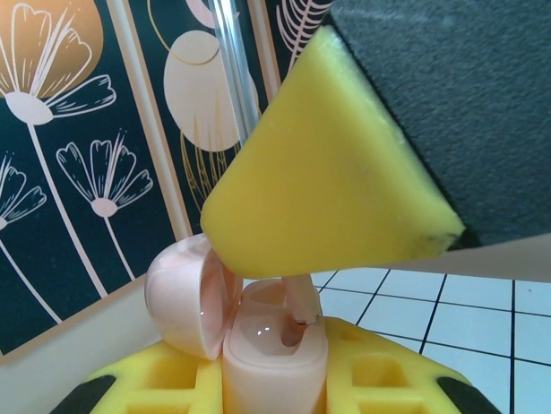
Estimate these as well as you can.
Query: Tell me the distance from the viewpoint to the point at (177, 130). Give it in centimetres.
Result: 68.6 centimeters
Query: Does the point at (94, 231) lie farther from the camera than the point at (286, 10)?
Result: no
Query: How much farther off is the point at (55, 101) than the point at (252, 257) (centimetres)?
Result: 44.4 centimeters
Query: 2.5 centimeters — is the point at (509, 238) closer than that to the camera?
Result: no
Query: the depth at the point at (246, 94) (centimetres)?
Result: 81.2 centimeters
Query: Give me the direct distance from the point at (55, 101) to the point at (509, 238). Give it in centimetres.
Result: 59.7 centimeters
